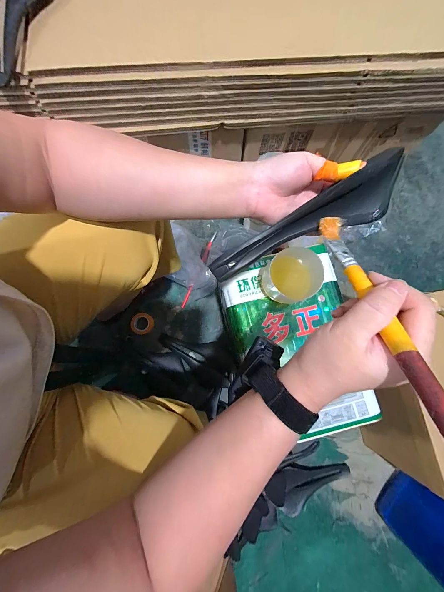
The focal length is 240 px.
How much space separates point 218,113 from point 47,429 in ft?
1.82

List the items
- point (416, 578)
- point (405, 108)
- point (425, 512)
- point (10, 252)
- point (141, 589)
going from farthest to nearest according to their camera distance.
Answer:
1. point (416, 578)
2. point (425, 512)
3. point (405, 108)
4. point (10, 252)
5. point (141, 589)

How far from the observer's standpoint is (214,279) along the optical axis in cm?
66.5

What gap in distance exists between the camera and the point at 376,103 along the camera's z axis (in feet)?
1.39

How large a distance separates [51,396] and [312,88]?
0.63 meters

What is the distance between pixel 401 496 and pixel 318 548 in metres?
0.25

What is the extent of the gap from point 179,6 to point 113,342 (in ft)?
2.44

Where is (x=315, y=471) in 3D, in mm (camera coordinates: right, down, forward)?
(238, 451, 618)

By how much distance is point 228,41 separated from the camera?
491 mm

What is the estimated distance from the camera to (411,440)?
48.4 cm

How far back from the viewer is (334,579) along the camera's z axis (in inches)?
23.11

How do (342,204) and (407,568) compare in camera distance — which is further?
(407,568)

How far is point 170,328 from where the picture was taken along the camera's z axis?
70.7 centimetres

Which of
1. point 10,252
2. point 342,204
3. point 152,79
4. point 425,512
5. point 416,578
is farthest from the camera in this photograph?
point 416,578

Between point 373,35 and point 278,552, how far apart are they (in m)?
1.22

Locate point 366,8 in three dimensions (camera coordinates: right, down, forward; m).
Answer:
(0.273, -0.544, 0.456)

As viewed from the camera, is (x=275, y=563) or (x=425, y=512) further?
(x=275, y=563)

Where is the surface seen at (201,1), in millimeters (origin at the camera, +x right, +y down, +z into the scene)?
(-38, -540, 441)

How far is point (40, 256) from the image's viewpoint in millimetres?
313

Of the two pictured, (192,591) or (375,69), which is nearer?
(192,591)

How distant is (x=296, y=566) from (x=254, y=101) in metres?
1.04

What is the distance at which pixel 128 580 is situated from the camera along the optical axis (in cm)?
16.7

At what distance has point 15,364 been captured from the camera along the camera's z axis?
0.21m
